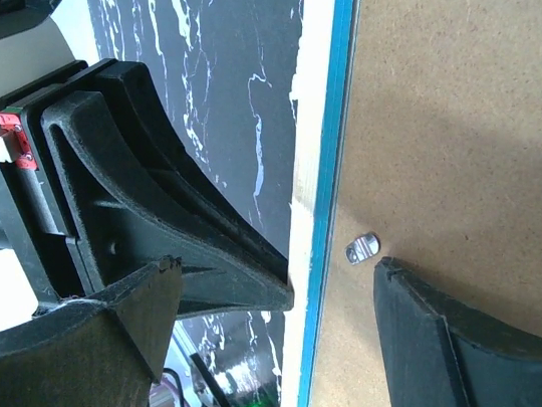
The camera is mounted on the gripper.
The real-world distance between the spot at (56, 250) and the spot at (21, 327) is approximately 10.0cm.
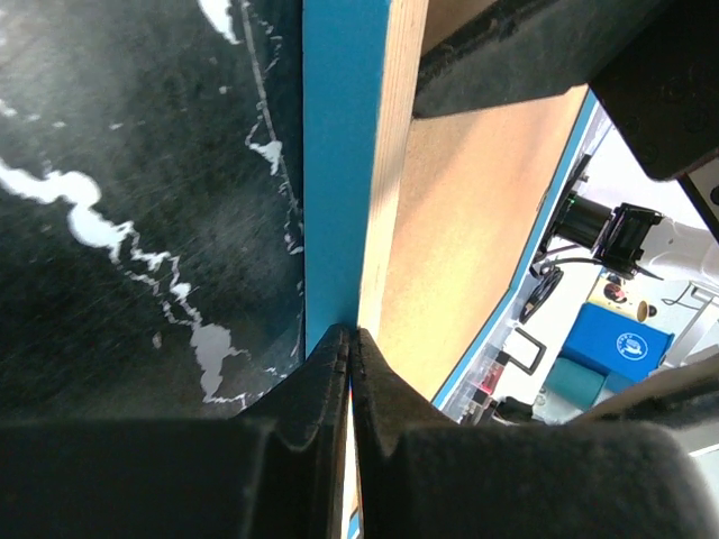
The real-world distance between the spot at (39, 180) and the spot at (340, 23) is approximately 5.7cm.
